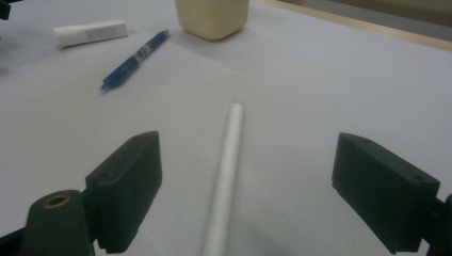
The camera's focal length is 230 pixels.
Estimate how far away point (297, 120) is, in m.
0.211
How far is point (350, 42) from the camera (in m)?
0.321
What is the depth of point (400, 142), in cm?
19.1
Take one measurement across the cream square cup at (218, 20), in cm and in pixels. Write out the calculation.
True size ≈ 9.7 cm
Edge pixels: (178, 20), (246, 20)
Apparent size = 246 - 178 = 68 px
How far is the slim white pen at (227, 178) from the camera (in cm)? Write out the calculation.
True size ≈ 1.4 cm
Edge pixels: (216, 177), (235, 180)
Apparent size = √((235 - 216)² + (180 - 177)²) = 19 px
Depth = focal length × true size / apparent size = 230 × 1.4 / 19 = 16.9 cm
